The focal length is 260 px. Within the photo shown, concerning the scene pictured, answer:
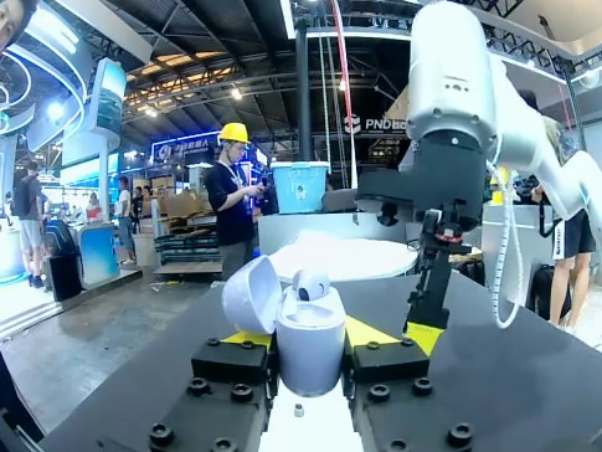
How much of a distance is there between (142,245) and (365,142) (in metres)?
4.596

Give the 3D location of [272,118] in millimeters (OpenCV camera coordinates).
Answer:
(-678, -2494, 5710)

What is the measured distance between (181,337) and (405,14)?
3927mm

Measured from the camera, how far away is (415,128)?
0.707ft

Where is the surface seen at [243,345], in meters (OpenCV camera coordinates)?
(-0.021, 0.044, 0.087)

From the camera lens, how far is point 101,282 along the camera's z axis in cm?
240.3

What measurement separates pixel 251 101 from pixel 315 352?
6462 mm

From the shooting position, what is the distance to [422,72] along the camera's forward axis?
0.200m

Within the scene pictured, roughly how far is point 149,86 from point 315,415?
7.000 m

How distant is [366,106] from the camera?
551.9cm

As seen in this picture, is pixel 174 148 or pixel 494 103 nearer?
pixel 494 103

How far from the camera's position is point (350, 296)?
0.559 meters

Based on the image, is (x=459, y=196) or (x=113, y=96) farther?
(x=113, y=96)

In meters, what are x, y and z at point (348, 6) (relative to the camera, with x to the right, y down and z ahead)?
(0.573, -2.781, 2.415)

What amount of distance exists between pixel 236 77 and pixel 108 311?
5055 millimetres

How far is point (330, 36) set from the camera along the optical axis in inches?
104.62

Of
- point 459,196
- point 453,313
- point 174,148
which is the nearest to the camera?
point 459,196

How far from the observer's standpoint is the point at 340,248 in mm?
1179

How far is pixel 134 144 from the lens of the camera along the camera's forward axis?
5497 mm

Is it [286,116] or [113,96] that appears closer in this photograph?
[113,96]

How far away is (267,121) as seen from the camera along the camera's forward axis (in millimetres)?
5718

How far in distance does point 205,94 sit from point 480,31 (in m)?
6.303

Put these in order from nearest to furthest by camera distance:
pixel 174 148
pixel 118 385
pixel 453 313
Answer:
pixel 118 385 → pixel 453 313 → pixel 174 148
